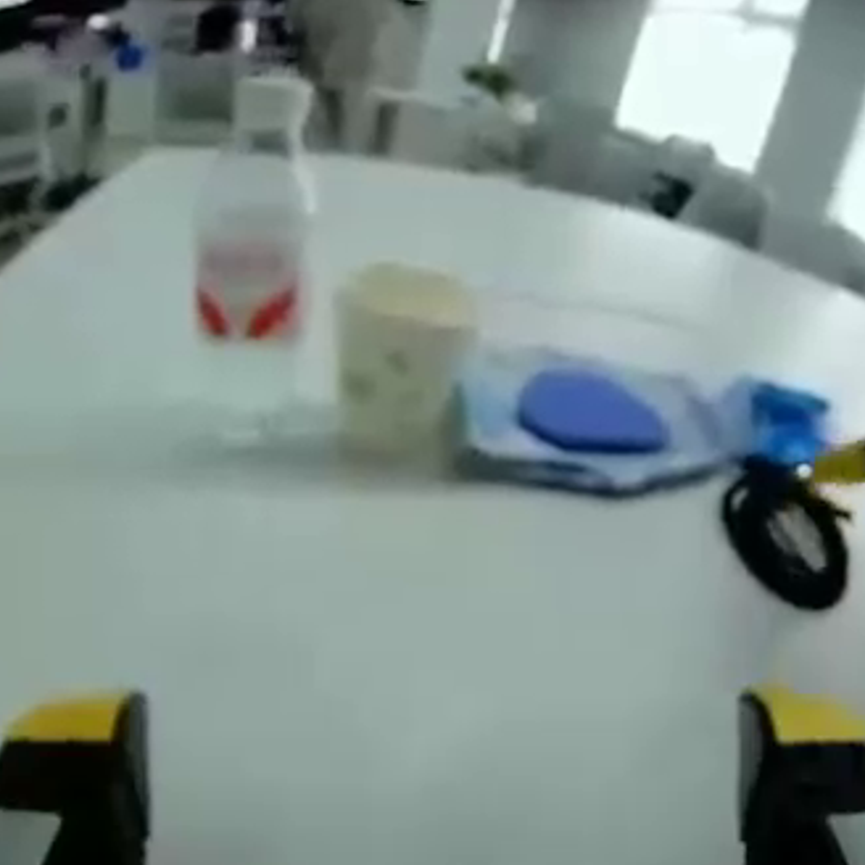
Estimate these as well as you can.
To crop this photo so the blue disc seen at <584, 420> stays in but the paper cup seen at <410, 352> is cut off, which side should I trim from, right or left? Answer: Left
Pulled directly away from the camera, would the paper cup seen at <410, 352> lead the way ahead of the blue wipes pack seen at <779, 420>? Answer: No
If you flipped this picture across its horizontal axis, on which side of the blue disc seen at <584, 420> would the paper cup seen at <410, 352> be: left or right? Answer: Left
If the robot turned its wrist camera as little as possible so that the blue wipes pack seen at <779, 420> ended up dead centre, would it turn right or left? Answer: Right
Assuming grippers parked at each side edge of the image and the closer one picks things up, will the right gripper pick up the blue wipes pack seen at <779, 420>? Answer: Yes
